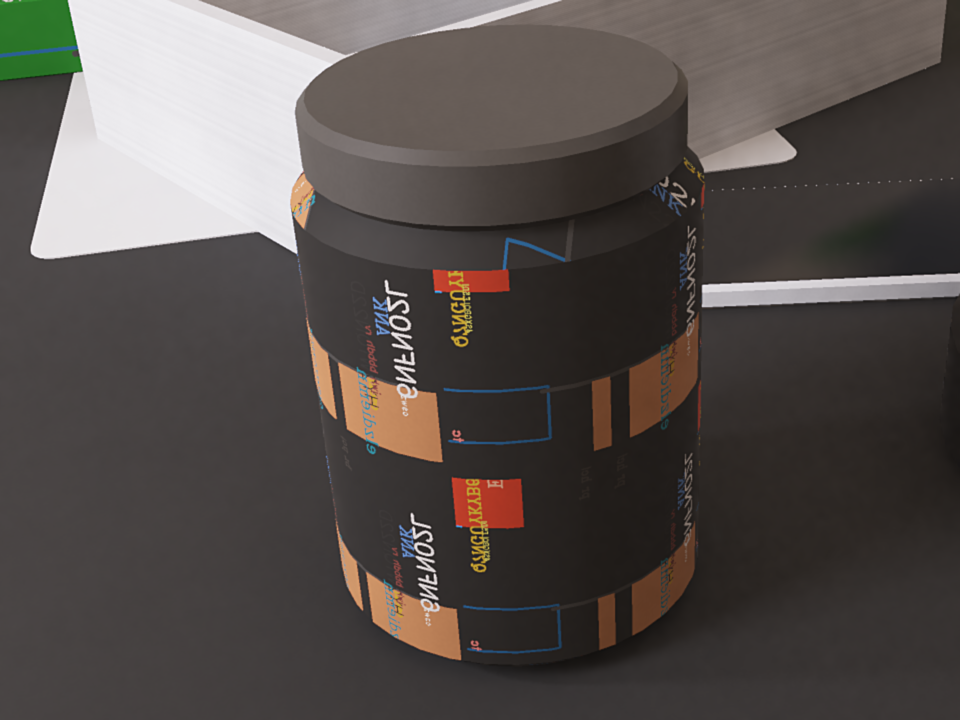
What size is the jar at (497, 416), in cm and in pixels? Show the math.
Physical size ≈ 13.3 cm
Endpoints: (497, 25), (497, 665)
Size in the image = 665 − 25 = 640 px
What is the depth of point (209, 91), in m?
0.48
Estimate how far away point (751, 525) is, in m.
0.33
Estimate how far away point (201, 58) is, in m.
0.48
